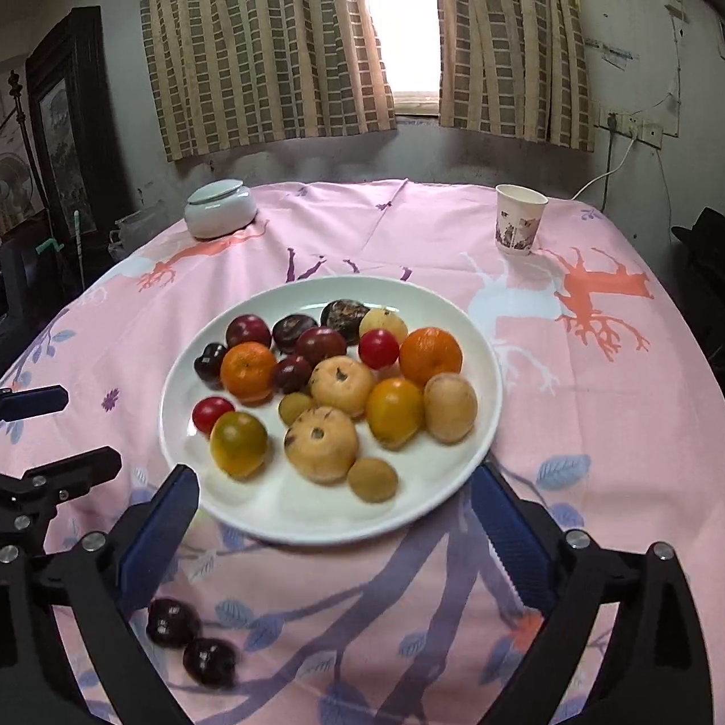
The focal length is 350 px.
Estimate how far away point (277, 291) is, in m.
0.34
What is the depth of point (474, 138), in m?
0.86
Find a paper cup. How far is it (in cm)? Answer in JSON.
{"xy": [519, 211], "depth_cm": 35.8}
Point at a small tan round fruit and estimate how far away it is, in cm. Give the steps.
Location: (449, 398)
Opposite edges: (450, 373), (450, 443)
Size in the image = 443 - 373 = 70 px
Real size ~ 4.3 cm
Depth = focal length * real size / size in the image = 350 * 4.3 / 70 = 21.5 cm
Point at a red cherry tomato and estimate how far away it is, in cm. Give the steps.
Location: (377, 350)
Opposite edges: (359, 355), (397, 342)
Size in the image = sqrt((397 - 359)**2 + (355 - 342)**2) = 40 px
Real size ~ 2.8 cm
Depth = focal length * real size / size in the image = 350 * 2.8 / 40 = 24.5 cm
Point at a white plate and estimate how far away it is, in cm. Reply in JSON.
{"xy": [283, 508], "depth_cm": 20.2}
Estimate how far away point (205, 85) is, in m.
0.88
